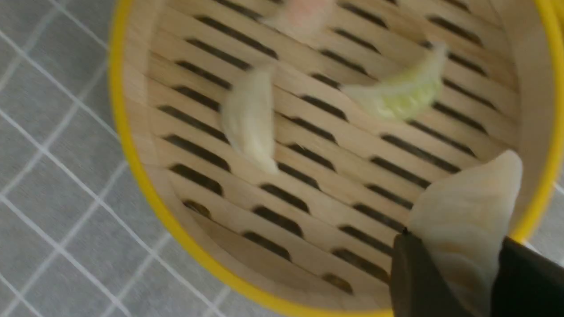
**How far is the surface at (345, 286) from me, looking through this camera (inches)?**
8.7

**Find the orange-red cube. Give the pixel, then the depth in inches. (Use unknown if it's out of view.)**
unknown

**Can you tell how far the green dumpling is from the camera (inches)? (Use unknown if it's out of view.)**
8.4

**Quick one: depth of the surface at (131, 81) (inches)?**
8.5

